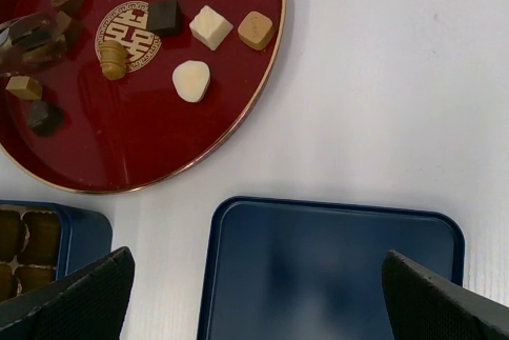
Prompt: A scan reads the image's pixels row by row starting from the bottom. Which does it reach first, the blue lid seen at column 325, row 317 or the gold emblem seen at column 130, row 33?
(1) the blue lid (2) the gold emblem
Response: 1

Prompt: Suppose the blue lid seen at column 325, row 317 and the gold emblem seen at column 130, row 33 trade spots. Would the blue lid seen at column 325, row 317 then be the one farther left in the image?
(1) yes (2) no
Response: 1

Prompt: Were the gold emblem seen at column 130, row 33 dragged directly toward the gripper, would it drift right or left in this view?
(1) left (2) right
Response: 2

